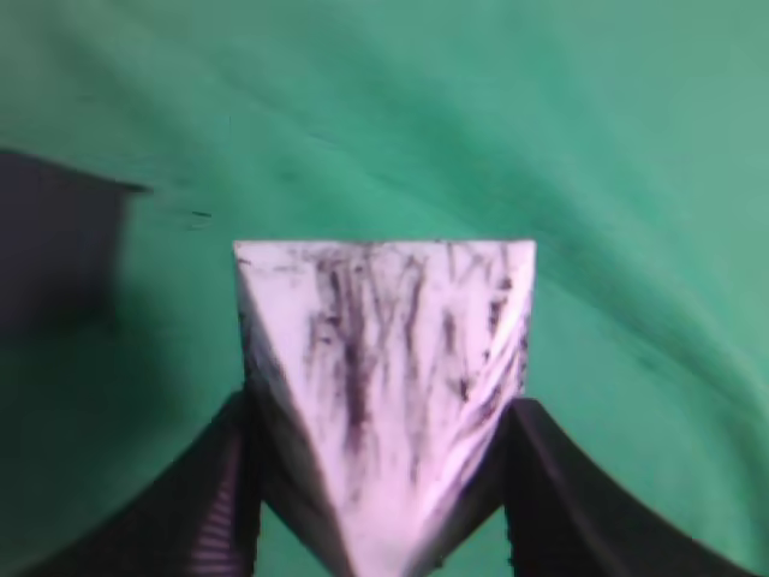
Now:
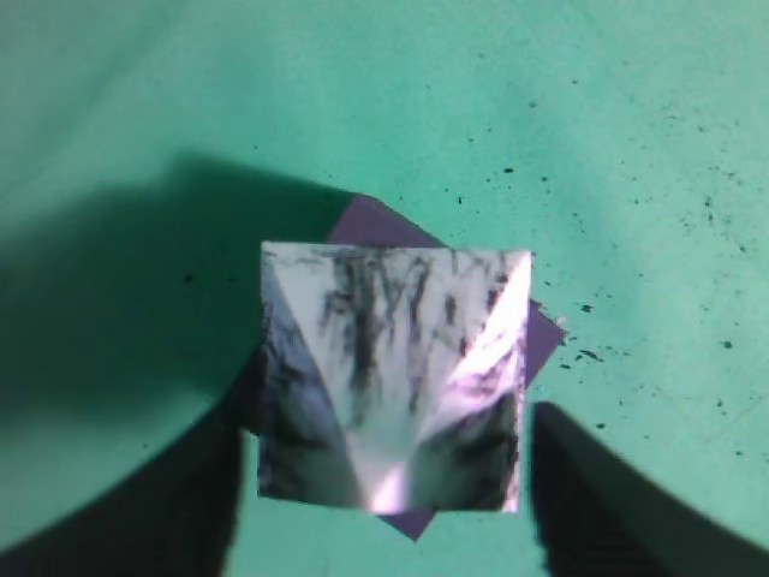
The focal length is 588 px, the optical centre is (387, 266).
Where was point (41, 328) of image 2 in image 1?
out of view
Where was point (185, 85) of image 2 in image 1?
out of view
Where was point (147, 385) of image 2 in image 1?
out of view
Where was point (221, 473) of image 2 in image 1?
on the gripper
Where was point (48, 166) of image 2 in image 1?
out of view
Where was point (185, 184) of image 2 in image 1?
out of view
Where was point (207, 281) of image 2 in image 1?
out of view
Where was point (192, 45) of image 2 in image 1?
out of view
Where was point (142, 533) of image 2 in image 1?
on the gripper
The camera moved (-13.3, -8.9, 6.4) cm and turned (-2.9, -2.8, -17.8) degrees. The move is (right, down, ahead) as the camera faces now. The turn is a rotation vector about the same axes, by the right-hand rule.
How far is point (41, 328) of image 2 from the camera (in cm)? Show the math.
Same point in image 1: out of view, so can't triangulate
Depth by eye ≈ 21.4 cm
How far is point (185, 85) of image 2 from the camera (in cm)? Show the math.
Same point in image 1: out of view, so can't triangulate
Depth by eye ≈ 20.7 cm
